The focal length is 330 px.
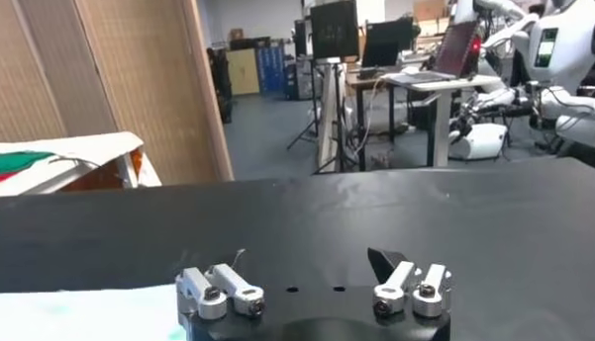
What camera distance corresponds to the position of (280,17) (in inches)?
242.97

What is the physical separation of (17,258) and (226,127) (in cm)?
436.3

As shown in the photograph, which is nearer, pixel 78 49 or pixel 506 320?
pixel 506 320

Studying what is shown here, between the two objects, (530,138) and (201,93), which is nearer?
(201,93)

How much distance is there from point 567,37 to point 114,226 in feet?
5.881

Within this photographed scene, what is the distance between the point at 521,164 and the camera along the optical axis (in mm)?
559

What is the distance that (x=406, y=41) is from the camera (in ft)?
12.090

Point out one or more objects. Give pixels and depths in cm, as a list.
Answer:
- shirt [73, 323]: 31.9 cm

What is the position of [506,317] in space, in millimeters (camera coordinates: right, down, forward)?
(180, 127, 277)

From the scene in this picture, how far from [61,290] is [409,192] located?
0.487 m

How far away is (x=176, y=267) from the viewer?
0.395 meters

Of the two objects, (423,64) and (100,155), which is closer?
(100,155)

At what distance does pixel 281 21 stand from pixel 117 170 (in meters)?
5.698

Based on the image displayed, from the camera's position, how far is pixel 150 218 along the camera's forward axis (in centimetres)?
52.3

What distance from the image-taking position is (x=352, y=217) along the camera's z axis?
0.459 m

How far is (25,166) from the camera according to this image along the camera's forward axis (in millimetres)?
861

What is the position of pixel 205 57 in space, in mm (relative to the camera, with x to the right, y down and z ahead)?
(-397, -485, 1407)

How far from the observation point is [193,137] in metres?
2.016
